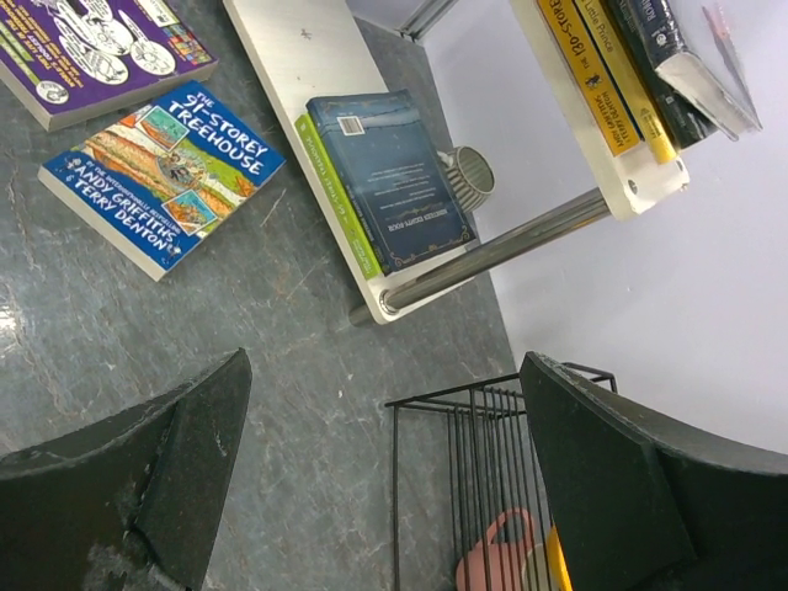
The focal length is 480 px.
Input: Looking from the camera, where would a wedge on the lime-green book at <326, 172> stop it from drifting sideways into the yellow book at <584, 60>, left or right?
Output: Right.
Input: If paint floods the photo upward from the bottom, does the yellow book at <584, 60> stay clear of it longer than the lime-green book at <326, 172>?
Output: Yes.
Input: Adding atmospheric haze in post, where far objects fade toward gray, which of the yellow book at <584, 60> or the lime-green book at <326, 172> would fade more toward gray?
Output: The lime-green book.
Input: With pixel x growing to the right, is the x of the yellow book at <584, 60> minus the x of the lime-green book at <326, 172> negative or positive?
Output: Positive.
